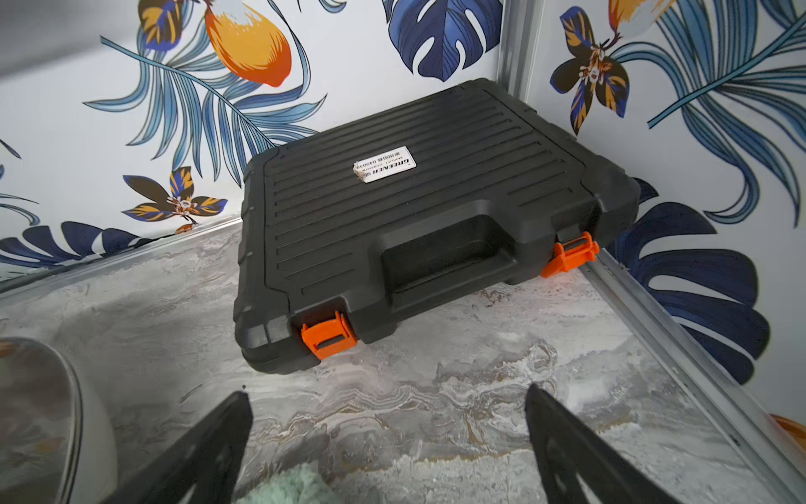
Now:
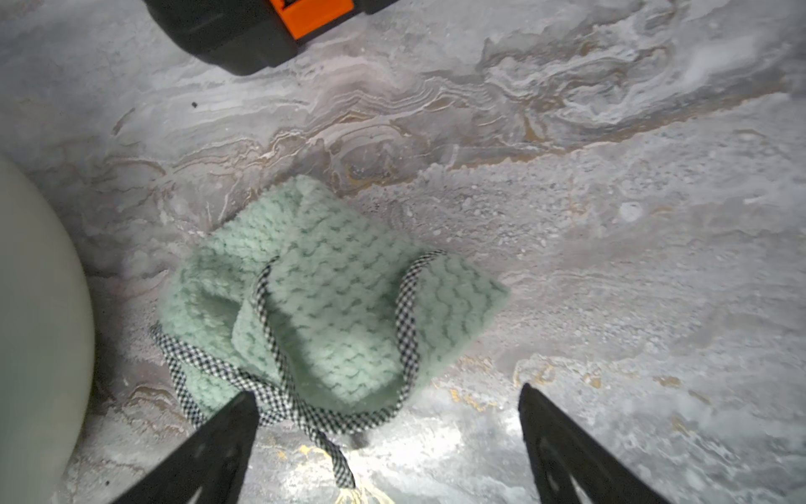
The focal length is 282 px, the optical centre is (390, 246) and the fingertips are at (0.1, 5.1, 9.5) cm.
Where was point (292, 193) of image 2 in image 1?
[296, 480]
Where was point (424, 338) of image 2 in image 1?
out of view
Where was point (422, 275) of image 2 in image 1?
out of view
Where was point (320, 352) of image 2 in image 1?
out of view
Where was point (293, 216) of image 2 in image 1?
[293, 502]
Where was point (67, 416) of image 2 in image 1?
out of view
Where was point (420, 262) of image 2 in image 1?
out of view
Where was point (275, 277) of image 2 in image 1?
out of view
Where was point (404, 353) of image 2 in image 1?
out of view
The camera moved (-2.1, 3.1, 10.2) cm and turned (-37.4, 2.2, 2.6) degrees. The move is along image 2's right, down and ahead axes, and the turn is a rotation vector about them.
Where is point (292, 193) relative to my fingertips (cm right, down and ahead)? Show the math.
Same point in image 1: (296, 480)
Lens distortion: small, but non-square pixels can throw off triangulation
Estimated depth ≈ 14.5 cm
Right of the camera ≈ -5.0 cm
Down from the camera ≈ -2.5 cm
From the fingertips = (right, down, depth) − fingertips = (-5.0, -2.5, 14.5) − (0.1, 5.1, 9.5) = (-5.1, -7.6, 5.0) cm
Between the fingers? no
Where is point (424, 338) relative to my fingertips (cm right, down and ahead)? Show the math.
Same point in image 1: out of view, so can't triangulate
Estimated depth ≈ 11.3 cm
Right of the camera ≈ 1.4 cm
Down from the camera ≈ 3.4 cm
From the fingertips = (right, down, depth) − fingertips = (1.4, 3.4, 11.3) − (0.1, 5.1, 9.5) = (1.3, -1.7, 1.8) cm
Between the fingers? no
